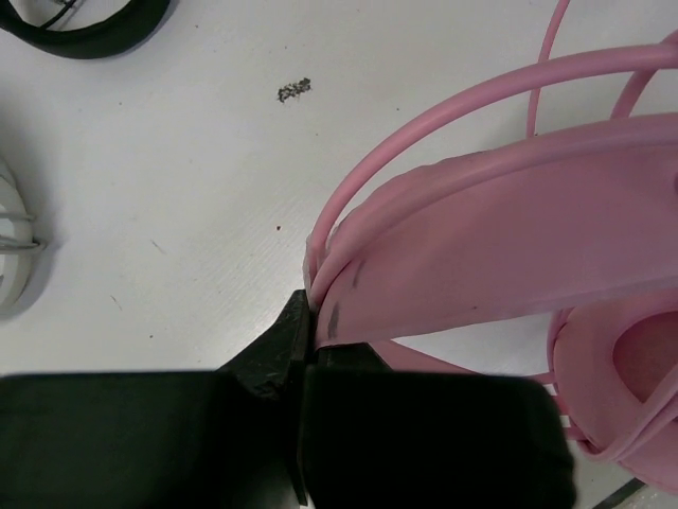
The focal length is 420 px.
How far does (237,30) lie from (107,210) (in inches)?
7.47

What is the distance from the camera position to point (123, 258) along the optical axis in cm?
36.3

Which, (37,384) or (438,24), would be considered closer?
(37,384)

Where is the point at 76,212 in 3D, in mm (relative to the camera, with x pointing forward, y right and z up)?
(369, -235, 41)

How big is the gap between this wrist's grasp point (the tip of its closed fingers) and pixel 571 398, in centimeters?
13.4

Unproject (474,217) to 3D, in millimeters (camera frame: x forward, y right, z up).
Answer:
(97, 31, 9)

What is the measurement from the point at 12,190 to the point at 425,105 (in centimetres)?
34.9

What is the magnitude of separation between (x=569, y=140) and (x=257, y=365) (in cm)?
8.1

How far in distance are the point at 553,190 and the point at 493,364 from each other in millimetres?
248

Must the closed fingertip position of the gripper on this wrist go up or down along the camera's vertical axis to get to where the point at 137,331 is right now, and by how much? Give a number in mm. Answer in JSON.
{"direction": "down", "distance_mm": 47}

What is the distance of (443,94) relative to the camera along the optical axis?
0.309 m

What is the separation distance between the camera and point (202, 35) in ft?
1.118

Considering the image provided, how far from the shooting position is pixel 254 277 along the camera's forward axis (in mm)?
342

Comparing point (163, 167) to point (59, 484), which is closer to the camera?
point (59, 484)

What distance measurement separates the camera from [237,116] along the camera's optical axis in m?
0.339

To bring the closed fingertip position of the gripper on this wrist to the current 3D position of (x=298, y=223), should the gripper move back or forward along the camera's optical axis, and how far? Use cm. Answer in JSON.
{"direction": "forward", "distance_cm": 18.4}

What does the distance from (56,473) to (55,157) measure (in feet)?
1.400

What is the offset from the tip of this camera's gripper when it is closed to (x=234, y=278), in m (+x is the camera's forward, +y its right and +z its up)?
(0.196, -0.081, 0.000)

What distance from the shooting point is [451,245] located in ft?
0.320

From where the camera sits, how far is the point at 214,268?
1.141 ft

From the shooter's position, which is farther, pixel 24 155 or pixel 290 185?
pixel 24 155

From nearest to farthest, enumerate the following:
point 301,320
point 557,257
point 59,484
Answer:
point 59,484
point 557,257
point 301,320

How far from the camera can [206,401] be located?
38mm

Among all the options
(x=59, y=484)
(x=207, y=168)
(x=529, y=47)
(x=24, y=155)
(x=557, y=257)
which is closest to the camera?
(x=59, y=484)

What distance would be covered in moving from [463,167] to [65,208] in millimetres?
389

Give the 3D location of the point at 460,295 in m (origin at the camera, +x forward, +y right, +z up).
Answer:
(0.092, 0.027, -0.008)

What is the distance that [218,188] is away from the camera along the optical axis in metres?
0.344
